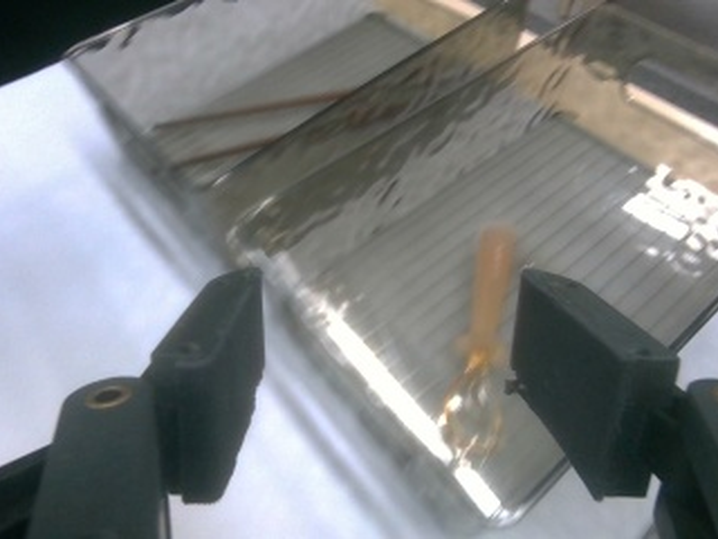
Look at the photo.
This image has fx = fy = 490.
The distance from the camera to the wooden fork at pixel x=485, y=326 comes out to 0.254 meters.
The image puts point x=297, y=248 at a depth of 0.252 meters.
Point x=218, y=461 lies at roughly 0.070 meters from the camera.
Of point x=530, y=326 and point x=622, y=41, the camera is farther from point x=622, y=41.
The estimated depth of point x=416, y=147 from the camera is 0.263 meters.
